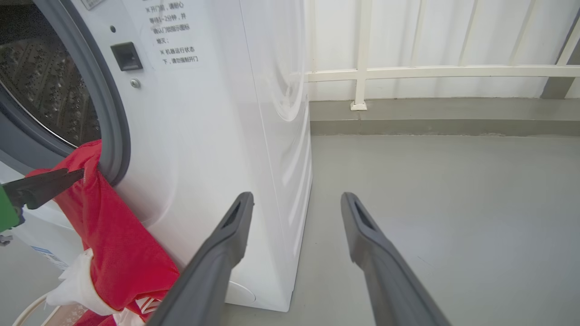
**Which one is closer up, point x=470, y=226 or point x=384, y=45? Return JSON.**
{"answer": "point x=470, y=226"}

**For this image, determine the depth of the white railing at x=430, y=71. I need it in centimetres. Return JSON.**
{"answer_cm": 94.8}

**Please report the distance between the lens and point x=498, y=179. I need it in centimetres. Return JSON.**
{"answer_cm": 71.3}

